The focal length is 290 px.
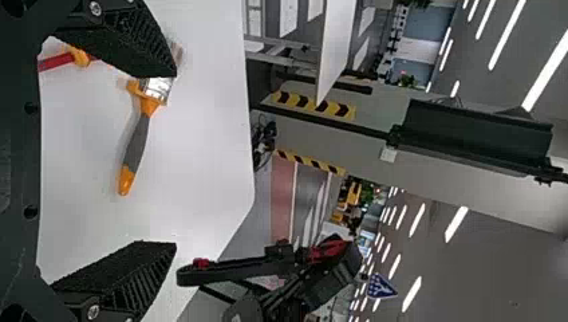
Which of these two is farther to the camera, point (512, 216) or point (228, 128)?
point (512, 216)

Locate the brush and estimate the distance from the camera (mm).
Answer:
(137, 141), 396 mm

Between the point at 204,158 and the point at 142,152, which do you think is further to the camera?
the point at 204,158

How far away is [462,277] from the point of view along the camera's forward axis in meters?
4.373

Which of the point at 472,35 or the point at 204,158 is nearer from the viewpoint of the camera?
the point at 204,158

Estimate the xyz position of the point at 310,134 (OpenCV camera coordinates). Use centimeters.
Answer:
(25.2, -24.1, 282.8)

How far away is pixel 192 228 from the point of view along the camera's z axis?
61.9 centimetres

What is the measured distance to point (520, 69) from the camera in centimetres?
423.6

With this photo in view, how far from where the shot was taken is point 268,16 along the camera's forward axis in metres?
2.280

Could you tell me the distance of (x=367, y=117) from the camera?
8.511 ft

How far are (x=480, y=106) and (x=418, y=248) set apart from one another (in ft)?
17.436

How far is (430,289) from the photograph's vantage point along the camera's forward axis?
553.5cm

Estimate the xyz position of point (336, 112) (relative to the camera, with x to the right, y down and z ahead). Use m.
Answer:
(0.478, -0.432, 2.637)

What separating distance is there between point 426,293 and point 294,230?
2.887 metres

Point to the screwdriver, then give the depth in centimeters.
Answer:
(56, 62), 27.5 centimeters

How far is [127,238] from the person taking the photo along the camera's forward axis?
44.9 centimetres

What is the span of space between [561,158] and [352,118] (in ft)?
5.061

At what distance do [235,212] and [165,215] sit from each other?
0.294 meters

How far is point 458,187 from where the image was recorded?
2.511 m
